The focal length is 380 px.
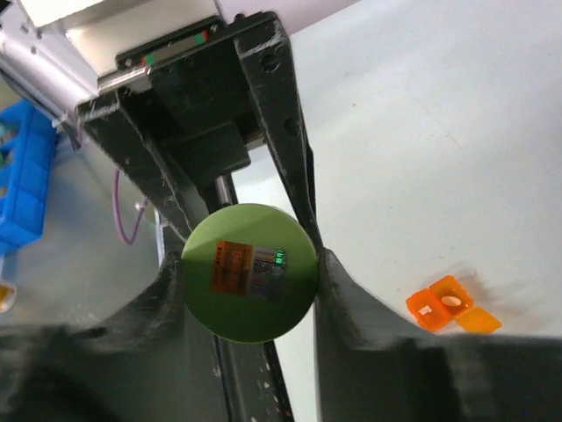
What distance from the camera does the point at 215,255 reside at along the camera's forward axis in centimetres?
11.9

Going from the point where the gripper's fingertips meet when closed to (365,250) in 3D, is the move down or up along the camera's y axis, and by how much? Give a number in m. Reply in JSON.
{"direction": "down", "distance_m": 0.031}

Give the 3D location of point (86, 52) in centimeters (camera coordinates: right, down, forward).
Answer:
(-8.1, -6.6, 15.1)

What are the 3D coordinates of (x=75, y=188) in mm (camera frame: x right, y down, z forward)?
(-410, -44, 728)

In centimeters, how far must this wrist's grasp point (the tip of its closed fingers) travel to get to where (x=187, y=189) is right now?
7.7

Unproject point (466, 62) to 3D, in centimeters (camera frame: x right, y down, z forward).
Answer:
(27.3, -21.8, 56.8)

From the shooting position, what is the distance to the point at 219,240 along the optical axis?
12.1 cm

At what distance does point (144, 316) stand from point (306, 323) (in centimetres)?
3.5

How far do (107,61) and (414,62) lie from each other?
55.2cm

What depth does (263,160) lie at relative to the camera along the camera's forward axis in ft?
1.984

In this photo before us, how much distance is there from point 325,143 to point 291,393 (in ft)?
1.742

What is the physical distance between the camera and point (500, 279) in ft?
1.361

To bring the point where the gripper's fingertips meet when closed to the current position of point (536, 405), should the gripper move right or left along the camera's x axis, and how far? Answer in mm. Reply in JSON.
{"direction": "right", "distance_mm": 30}

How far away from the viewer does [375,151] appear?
1.787 feet

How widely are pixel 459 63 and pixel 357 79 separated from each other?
14.9 centimetres

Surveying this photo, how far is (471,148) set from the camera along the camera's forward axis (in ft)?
1.641

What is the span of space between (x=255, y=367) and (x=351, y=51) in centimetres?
53.1

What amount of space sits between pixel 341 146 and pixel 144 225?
34.3cm

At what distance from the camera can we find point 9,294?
2.047ft

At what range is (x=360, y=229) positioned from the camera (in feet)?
1.620

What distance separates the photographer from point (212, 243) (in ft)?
0.395

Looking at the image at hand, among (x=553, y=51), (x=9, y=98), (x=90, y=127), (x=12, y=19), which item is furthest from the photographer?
(x=9, y=98)

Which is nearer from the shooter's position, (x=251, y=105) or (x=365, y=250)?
(x=251, y=105)

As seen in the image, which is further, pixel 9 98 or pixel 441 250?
pixel 9 98

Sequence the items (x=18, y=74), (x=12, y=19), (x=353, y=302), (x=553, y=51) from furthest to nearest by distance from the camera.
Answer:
(x=18, y=74)
(x=553, y=51)
(x=12, y=19)
(x=353, y=302)

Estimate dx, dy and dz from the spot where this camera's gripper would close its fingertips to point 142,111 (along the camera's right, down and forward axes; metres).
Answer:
(-0.057, -0.065, 0.026)

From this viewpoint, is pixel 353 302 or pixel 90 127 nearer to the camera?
pixel 353 302
